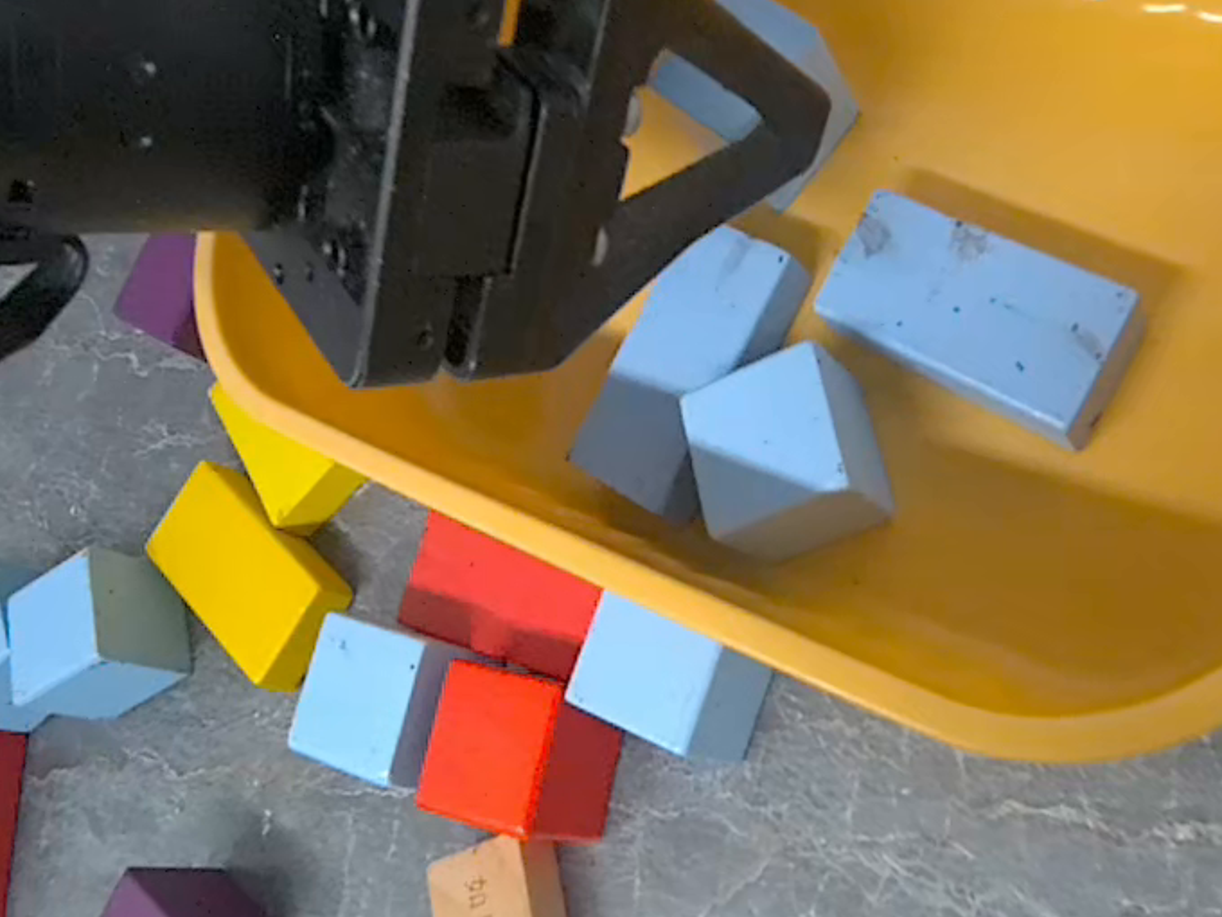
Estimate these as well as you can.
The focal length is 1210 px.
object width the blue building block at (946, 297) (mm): 30
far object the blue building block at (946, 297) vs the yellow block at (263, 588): yellow block
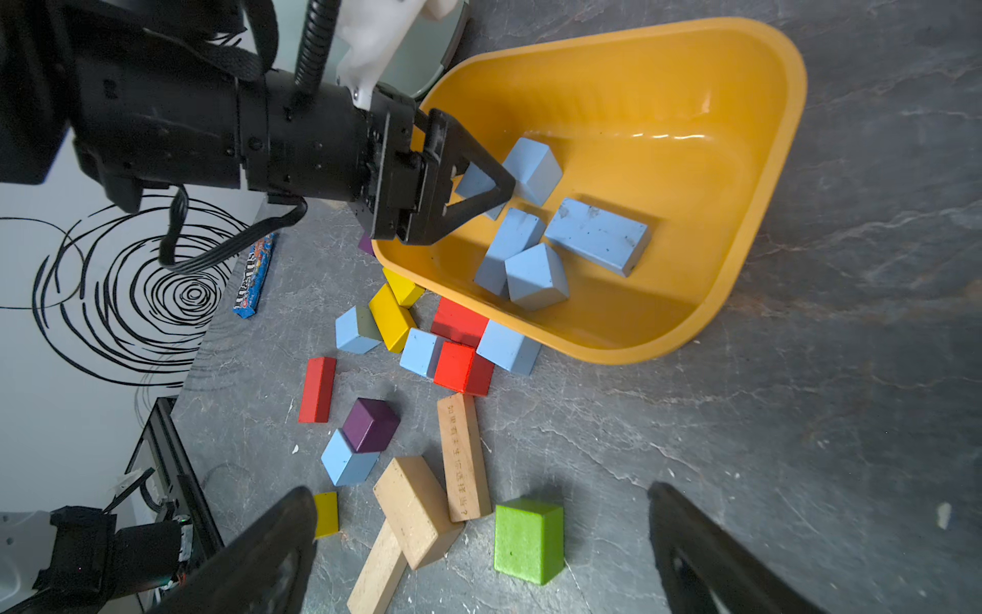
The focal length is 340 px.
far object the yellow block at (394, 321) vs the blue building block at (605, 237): yellow block
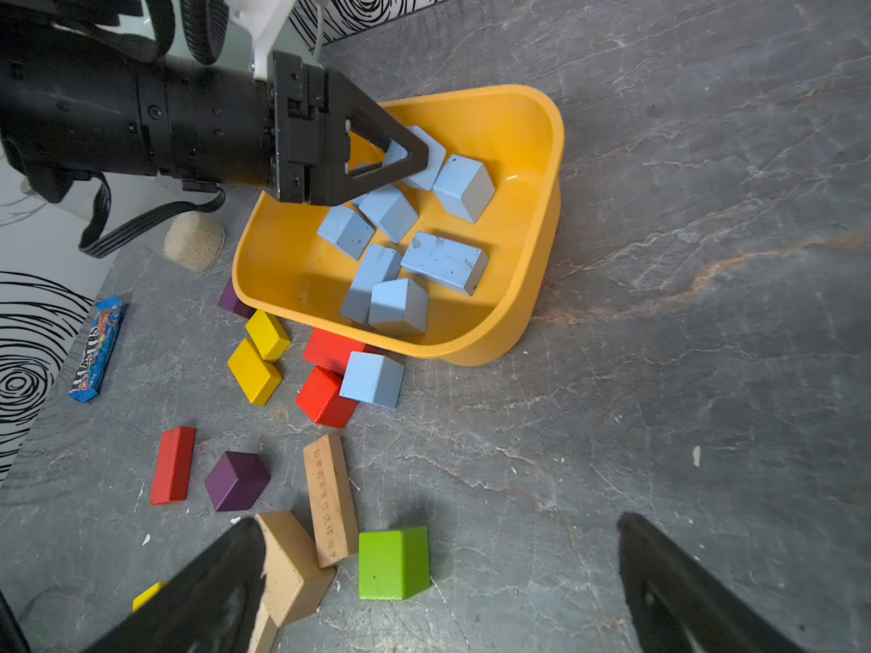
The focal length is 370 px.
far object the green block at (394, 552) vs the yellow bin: yellow bin
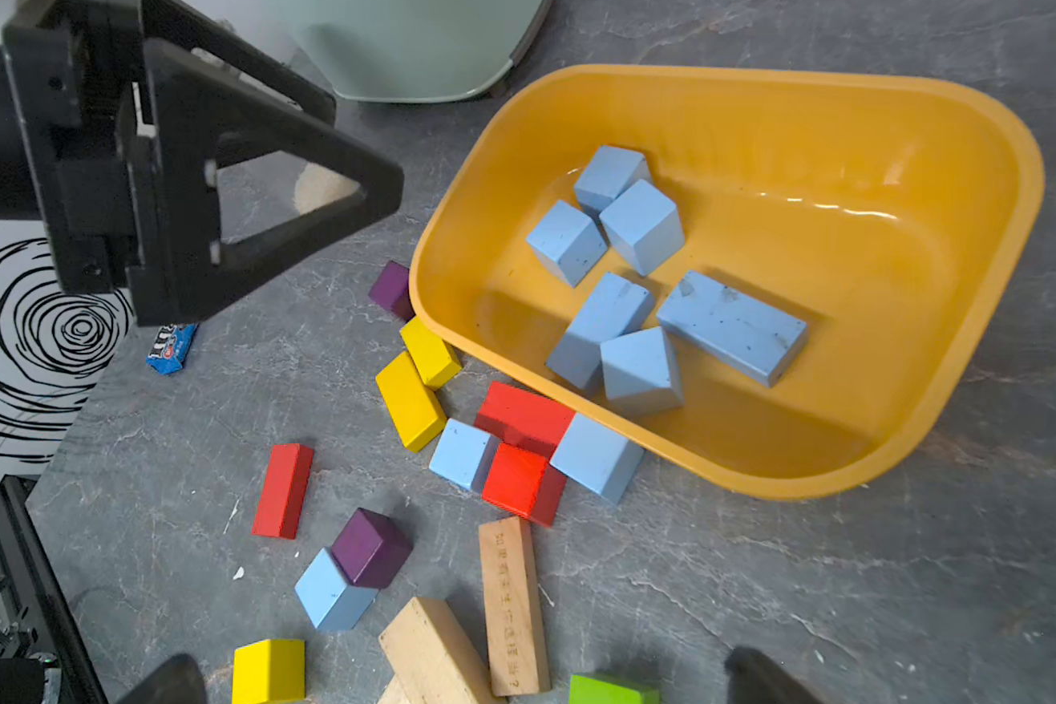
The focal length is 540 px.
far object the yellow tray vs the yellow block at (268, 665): yellow block
